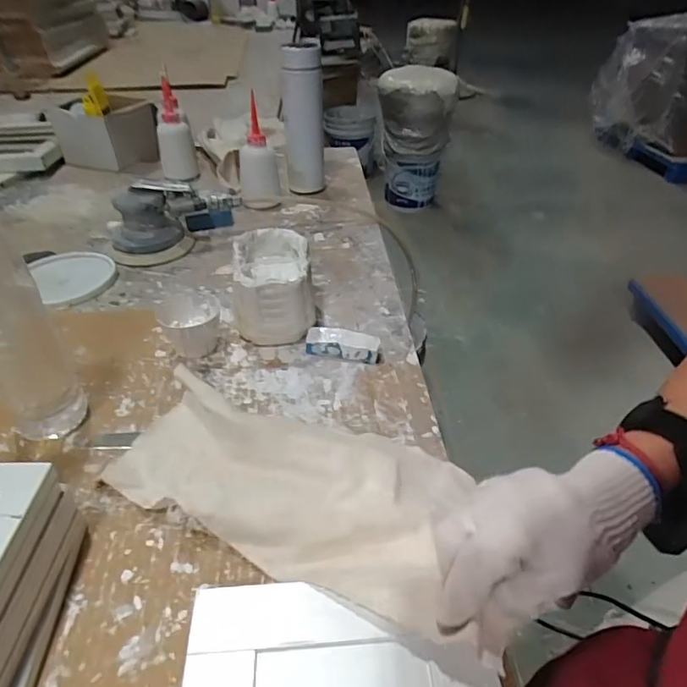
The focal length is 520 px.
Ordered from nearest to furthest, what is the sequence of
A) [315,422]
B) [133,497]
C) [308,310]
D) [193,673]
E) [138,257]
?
[193,673], [133,497], [315,422], [308,310], [138,257]

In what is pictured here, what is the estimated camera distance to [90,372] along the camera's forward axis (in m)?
0.526

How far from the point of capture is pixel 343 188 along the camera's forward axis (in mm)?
939

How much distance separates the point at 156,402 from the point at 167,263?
0.954 feet

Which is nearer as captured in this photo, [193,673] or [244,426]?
[193,673]

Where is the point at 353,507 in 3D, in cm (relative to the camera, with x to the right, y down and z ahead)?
(0.7, 11.8, 37.3)

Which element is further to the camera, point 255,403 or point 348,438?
point 255,403

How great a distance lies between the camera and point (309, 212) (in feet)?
2.812

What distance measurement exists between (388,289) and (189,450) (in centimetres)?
33.2

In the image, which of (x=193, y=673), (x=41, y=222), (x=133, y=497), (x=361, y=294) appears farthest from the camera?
(x=41, y=222)

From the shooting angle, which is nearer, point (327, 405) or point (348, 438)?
point (348, 438)

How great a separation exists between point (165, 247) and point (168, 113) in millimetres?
370

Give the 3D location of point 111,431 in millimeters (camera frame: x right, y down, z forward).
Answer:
(-208, 79, 461)

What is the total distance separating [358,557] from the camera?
1.196ft

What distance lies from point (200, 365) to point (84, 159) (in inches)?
30.99

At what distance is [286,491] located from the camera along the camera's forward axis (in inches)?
15.27

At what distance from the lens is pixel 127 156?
3.471ft

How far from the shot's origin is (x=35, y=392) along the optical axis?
0.413 metres

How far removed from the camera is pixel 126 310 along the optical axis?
61.6cm

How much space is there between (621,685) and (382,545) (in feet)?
0.512

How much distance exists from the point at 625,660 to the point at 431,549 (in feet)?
0.412

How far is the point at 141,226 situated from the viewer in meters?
0.718

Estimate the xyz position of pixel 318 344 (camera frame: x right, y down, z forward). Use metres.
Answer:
(-0.026, 0.001, 0.535)
